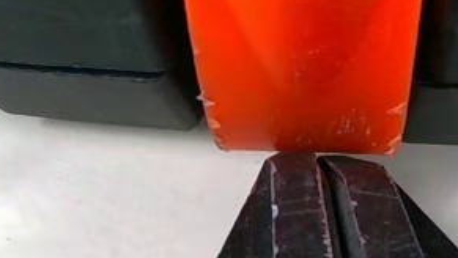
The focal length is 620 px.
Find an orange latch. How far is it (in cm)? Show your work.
Pixel: (302, 33)
Edge pixels: (189, 27), (417, 29)
Size in the image = √((417 - 189)² + (29 - 27)²) = 228 px
Actual size ≈ 2.6 cm
Distance = focal length · actual size / size in the image = 620 · 2.6 / 228 = 7.1 cm
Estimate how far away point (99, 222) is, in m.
0.109
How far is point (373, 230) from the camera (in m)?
0.077
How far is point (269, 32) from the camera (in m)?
0.072
